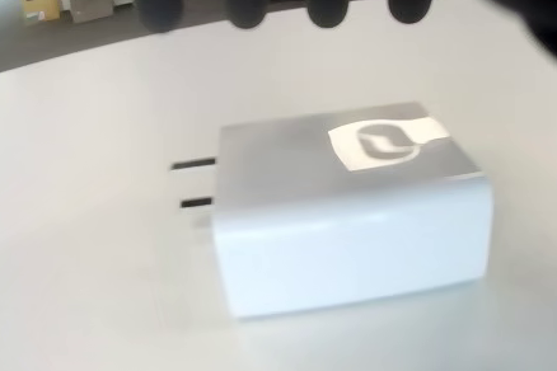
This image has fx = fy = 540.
Do you know how wide the charger at (351, 210) is? Tell me briefly.
Maybe 0.064 m.

How much distance separates the camera from the charger at (351, 210)? Tell me briefly.
The charger at (351, 210) sits about 0.117 m away.

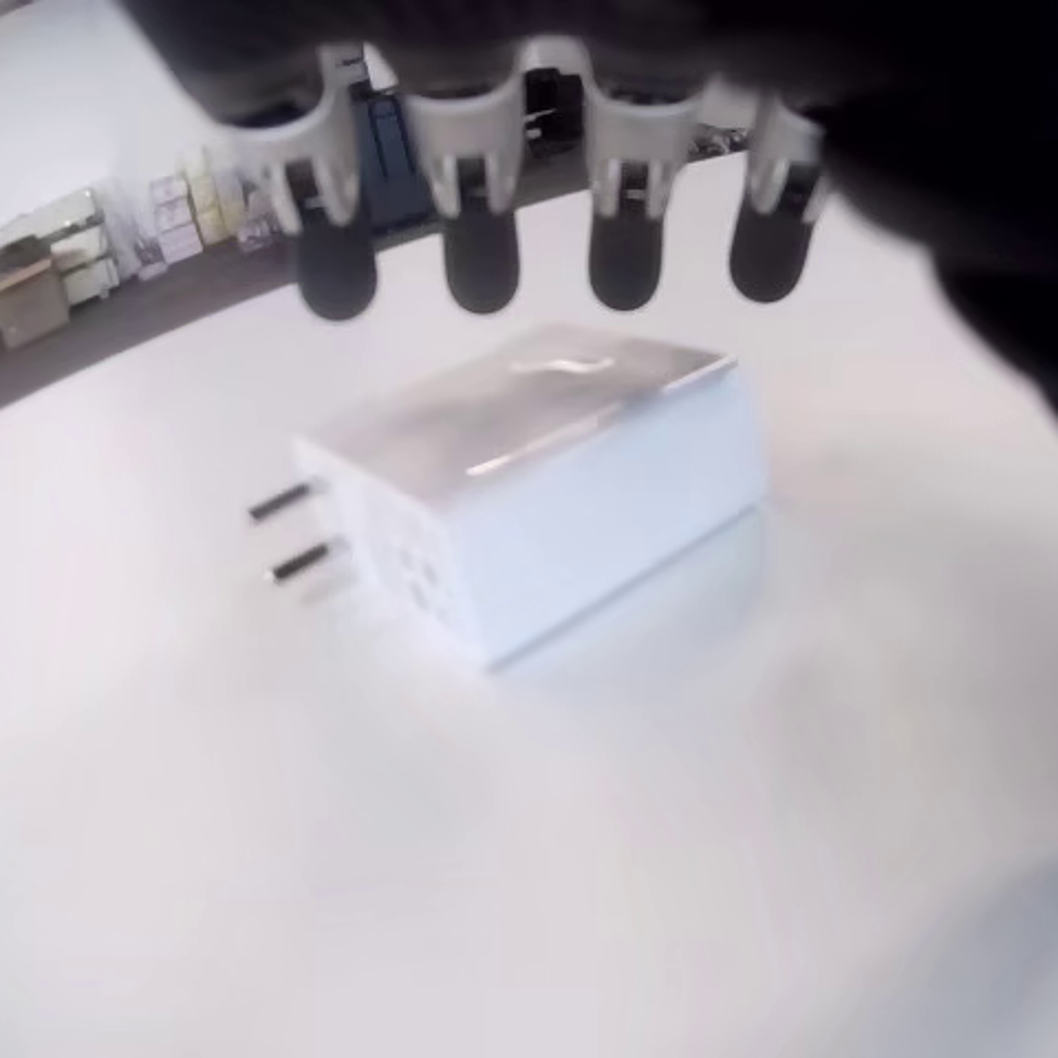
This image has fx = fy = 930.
Do you know how wide the white charger at (534, 510) is? Tell me briefly.
Maybe 0.071 m.

How much distance separates the camera from the white charger at (534, 510)? Tell me briefly.
The white charger at (534, 510) sits about 0.127 m away.

